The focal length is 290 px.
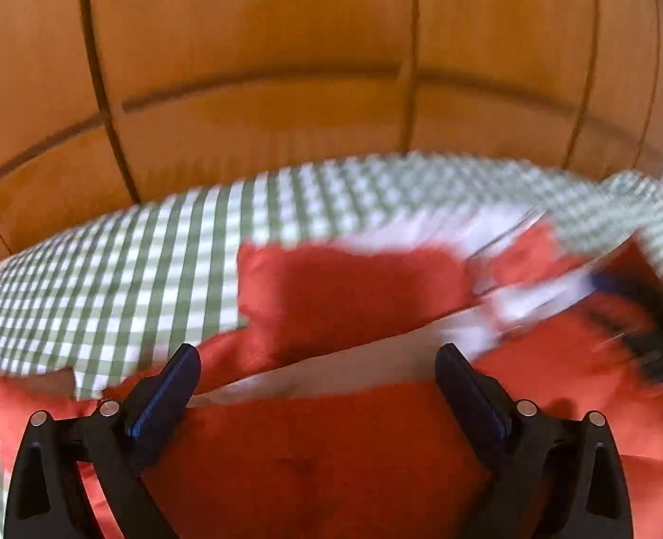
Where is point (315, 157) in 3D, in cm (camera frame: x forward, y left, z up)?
(37.0, 2.1, 14.9)

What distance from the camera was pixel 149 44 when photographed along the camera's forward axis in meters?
0.212

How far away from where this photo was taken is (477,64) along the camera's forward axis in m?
0.284

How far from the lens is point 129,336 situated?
197 millimetres

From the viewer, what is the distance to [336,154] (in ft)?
1.214

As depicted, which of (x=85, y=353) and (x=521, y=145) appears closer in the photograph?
(x=85, y=353)

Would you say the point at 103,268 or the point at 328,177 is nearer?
the point at 103,268

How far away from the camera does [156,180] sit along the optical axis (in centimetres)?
34.4

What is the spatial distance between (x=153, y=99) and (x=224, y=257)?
22.8 cm

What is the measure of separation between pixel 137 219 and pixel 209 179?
0.370 feet

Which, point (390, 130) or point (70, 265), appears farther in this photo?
point (390, 130)

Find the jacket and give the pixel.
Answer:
(319, 472)

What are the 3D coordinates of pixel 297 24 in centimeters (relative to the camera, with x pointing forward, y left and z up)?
(23.8, 3.4, 27.3)

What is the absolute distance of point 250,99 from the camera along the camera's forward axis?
29.9 cm

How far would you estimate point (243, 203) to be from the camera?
33.2 centimetres

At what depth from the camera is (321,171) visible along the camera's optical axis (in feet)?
1.213

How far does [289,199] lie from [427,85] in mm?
236

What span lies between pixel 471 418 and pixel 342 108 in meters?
0.353
